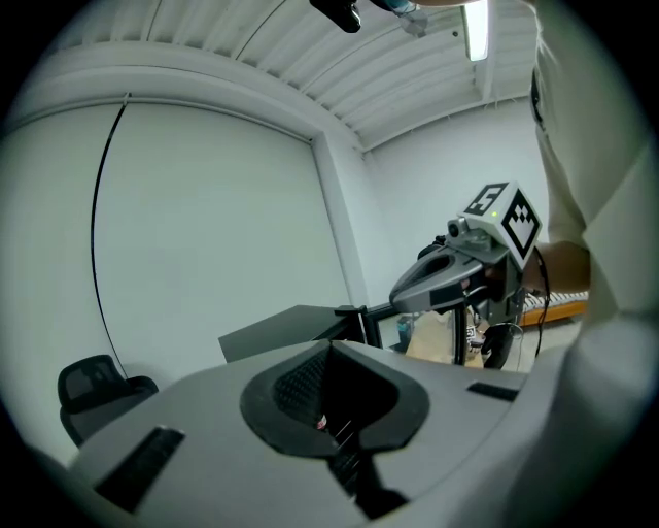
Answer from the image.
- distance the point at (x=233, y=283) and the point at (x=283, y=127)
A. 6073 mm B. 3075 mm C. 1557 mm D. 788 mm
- C.
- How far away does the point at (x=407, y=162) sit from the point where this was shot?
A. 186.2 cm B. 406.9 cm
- A.
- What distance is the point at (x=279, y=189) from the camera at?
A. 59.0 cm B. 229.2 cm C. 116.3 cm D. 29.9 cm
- C.
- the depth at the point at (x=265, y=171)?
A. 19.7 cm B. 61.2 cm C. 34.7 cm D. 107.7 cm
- D.
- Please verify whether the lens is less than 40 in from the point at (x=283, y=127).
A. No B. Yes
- A.
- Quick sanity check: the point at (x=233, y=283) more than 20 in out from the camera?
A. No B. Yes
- B.
